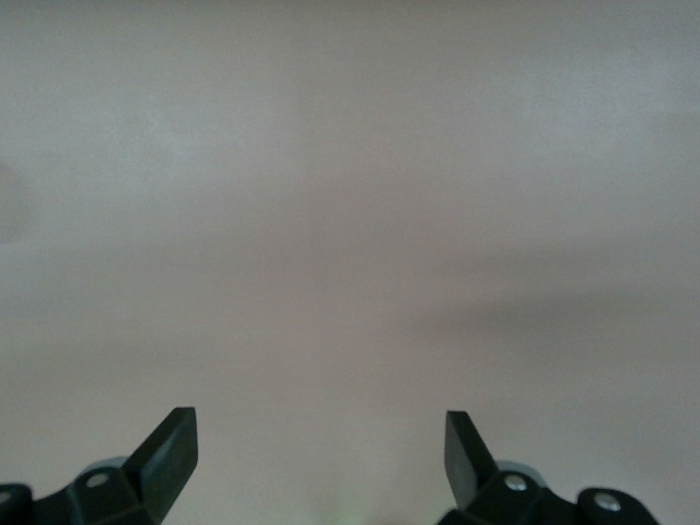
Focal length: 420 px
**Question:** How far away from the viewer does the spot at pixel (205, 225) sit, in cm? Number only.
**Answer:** 58

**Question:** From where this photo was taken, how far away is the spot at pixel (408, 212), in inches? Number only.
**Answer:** 23

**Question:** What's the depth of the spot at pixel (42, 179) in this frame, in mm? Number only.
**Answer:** 564

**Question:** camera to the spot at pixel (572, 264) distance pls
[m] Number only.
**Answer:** 0.59

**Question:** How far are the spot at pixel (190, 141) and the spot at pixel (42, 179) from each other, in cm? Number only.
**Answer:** 21

